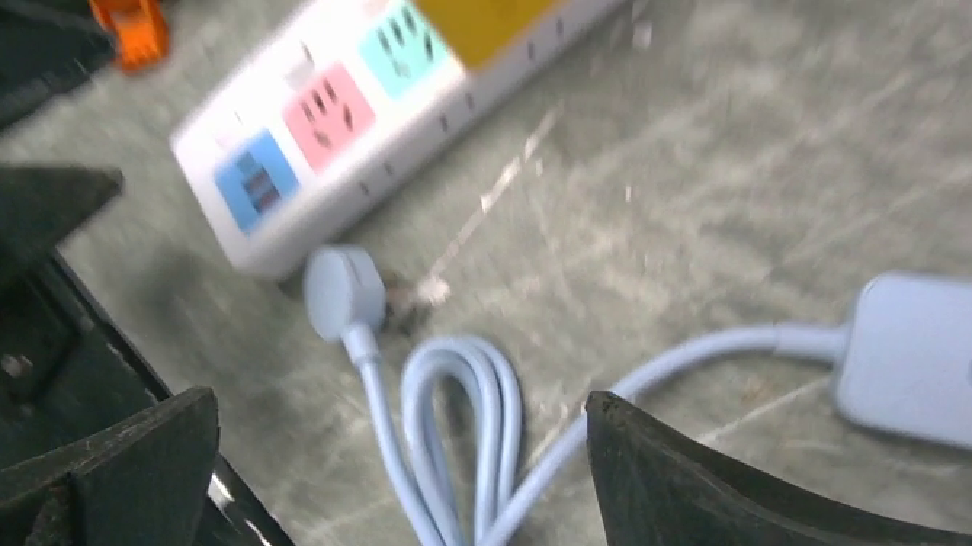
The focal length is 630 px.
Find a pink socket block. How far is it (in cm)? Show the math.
Pixel: (329, 113)
Endpoints: (295, 141), (360, 93)
Size in the image = √((360 − 295)² + (141 − 93)²) = 81 px
Physical size ≈ 3.4 cm
Distance from the camera = focal length × physical size / size in the image = 630 × 3.4 / 81 = 26.4 cm
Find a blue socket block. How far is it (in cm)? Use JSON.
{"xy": [256, 179], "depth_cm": 26.7}
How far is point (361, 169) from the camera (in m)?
0.250
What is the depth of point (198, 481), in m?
0.134
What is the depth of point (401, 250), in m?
0.271
